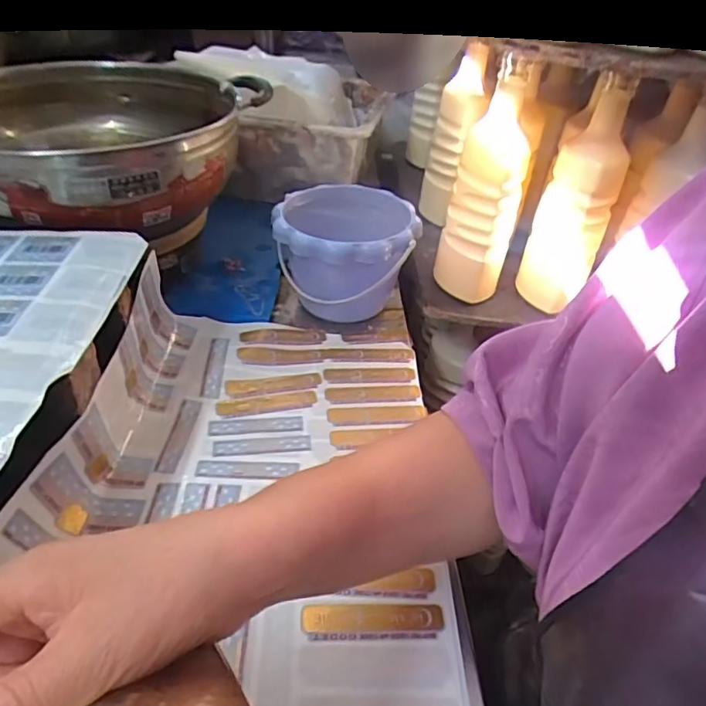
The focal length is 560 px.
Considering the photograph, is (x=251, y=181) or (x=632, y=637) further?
(x=251, y=181)

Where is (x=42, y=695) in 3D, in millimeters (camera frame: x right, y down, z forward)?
(-101, 111, 180)

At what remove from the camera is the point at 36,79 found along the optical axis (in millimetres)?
793

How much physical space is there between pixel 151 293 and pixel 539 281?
426 mm

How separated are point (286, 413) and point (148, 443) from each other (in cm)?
12.5

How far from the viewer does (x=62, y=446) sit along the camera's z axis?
0.395 meters

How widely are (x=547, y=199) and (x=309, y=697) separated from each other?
0.525m

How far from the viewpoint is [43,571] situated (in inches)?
8.27

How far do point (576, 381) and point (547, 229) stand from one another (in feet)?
1.244

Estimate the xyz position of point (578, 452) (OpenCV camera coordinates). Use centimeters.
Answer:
(11.3, 5.0, 28.0)

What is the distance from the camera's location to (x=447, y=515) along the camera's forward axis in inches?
12.29

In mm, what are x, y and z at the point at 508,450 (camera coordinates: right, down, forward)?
(88, 55, 313)

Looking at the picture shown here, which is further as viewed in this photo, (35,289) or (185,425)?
(185,425)

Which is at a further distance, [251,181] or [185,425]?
[251,181]

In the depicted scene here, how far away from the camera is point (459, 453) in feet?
1.087

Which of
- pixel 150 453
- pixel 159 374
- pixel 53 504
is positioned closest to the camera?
pixel 53 504

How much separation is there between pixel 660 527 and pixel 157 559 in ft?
0.670

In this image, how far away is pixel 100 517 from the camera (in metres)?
0.423

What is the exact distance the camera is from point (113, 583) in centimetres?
20.3

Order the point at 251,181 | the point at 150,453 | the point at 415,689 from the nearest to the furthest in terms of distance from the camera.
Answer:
the point at 415,689 → the point at 150,453 → the point at 251,181

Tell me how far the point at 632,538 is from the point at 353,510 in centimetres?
12.4

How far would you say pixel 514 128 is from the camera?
1.855 feet

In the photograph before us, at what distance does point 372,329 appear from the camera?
64.6cm
